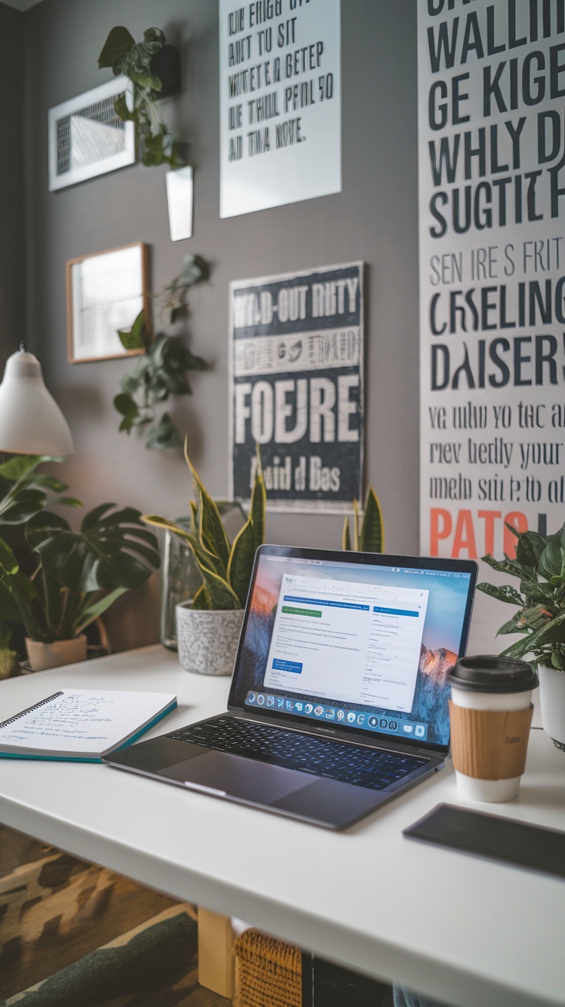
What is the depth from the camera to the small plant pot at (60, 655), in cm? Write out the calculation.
Edge pixels: (27, 655), (87, 651)
Actual size parallel to the image plane ≈ 14.3 cm
Size in pixels = √((87 - 27)² + (655 - 651)²) = 60 px
Focal length ≈ 740 px
Distance from the camera = focal length × actual size / size in pixels = 740 × 14.3 / 60 = 176.4 cm
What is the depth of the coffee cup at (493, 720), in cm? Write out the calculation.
Edge pixels: (497, 656), (474, 801)
Actual size parallel to the image plane ≈ 16.9 cm
Size in pixels = √((497 - 474)² + (801 - 656)²) = 147 px
Distance from the camera = focal length × actual size / size in pixels = 740 × 16.9 / 147 = 85.1 cm
